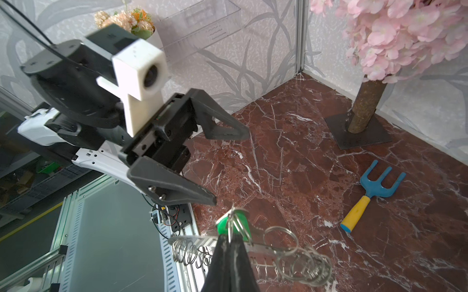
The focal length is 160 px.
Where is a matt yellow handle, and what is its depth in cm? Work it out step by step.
Pixel: (350, 221)
Endpoints: (344, 230), (366, 196)
Apparent size = √((366 - 344)² + (230 - 196)²) = 40 px
Physical size ≈ 10.6 cm
Distance = focal length × physical size / apparent size = 160 × 10.6 / 40 = 42.4 cm
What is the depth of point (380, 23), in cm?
27.2
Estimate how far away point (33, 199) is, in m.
1.987
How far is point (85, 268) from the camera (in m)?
0.568
